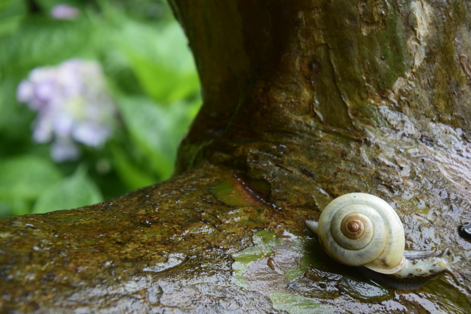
The camera's distance to the spot at pixel (x=146, y=202) comes out to 50.1 cm.
Taking depth into account, the blurred hydrangea blossom at (x=69, y=106) and the spot at pixel (x=146, y=202) are 39.8 cm apart.
Measured from the camera, the farther of the spot at pixel (x=193, y=202) and the spot at pixel (x=61, y=148) is the spot at pixel (x=61, y=148).
The camera's distance to the blurred hydrangea blossom at (x=69, y=106) comes out to 85.9 cm.
